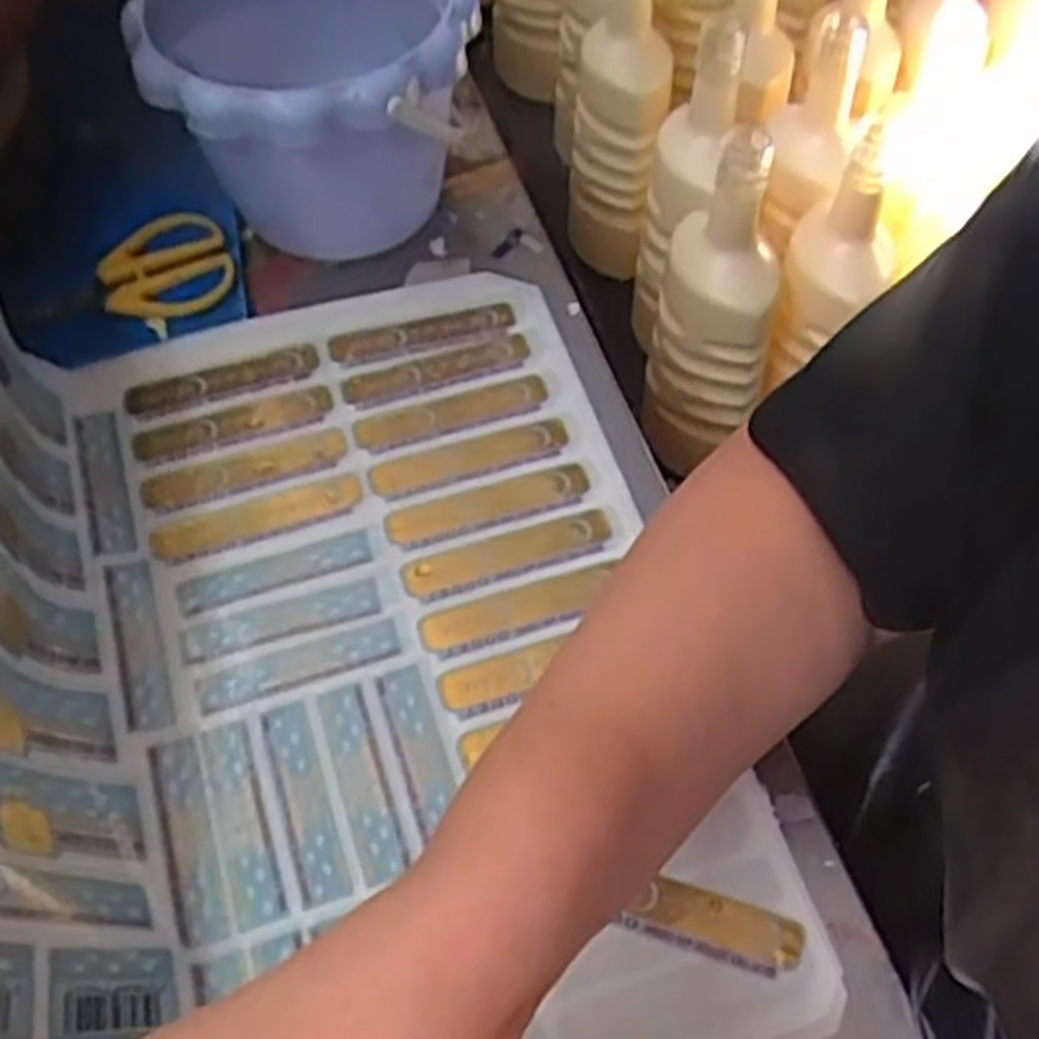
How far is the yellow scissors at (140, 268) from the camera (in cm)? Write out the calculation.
Edge pixels: (34, 321), (199, 212)
Real size across the view: about 9.9 cm
Size in pixels = sqrt((199 - 34)^2 + (321 - 212)^2) = 198 px
Focal length: about 1100 px
Depth = focal length * real size / size in pixels = 1100 * 9.9 / 198 = 55.0 cm
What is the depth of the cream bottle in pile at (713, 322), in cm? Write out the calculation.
Edge pixels: (746, 127), (684, 476)
Real size across the view: about 23.6 cm
Size in pixels = sqrt((746 - 684)^2 + (476 - 127)^2) = 354 px
Depth = focal length * real size / size in pixels = 1100 * 23.6 / 354 = 73.3 cm
